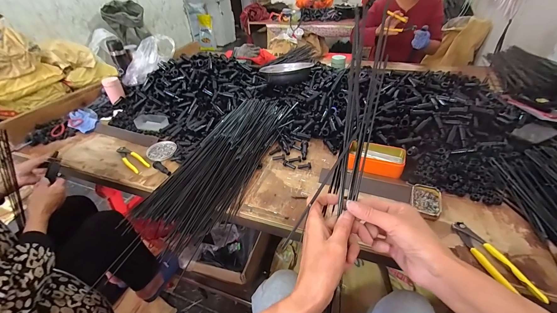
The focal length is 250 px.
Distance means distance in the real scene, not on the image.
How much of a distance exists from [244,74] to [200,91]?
207 mm

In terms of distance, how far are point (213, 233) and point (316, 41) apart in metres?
1.902

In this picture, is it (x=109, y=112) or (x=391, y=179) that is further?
(x=109, y=112)

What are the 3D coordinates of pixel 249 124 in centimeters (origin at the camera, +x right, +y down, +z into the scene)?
(-9.1, -10.0, 78.3)

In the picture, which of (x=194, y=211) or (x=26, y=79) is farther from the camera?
(x=26, y=79)

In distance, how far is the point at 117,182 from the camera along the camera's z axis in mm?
708

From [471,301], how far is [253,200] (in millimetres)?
454

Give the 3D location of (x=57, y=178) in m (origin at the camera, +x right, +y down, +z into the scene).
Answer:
(-0.598, 0.061, 0.675)

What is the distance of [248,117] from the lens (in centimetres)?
80.2

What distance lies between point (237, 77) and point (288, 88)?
22.6 centimetres

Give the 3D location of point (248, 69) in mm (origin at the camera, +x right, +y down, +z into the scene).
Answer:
(-132, -383, 1099)

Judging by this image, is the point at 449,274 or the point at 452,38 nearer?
the point at 449,274

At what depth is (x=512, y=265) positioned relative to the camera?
43.7cm

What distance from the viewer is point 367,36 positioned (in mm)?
1282

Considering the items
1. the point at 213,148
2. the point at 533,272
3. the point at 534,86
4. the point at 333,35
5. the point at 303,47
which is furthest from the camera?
the point at 333,35

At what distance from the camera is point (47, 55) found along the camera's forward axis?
62.37 inches

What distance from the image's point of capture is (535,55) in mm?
1039

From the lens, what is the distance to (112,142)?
858mm

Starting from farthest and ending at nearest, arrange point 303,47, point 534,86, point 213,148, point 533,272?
point 303,47 → point 534,86 → point 213,148 → point 533,272

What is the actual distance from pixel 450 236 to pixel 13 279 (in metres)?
0.848

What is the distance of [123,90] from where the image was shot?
1.075 meters

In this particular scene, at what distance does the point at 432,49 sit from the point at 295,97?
84.5cm

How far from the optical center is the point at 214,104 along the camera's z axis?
918 millimetres
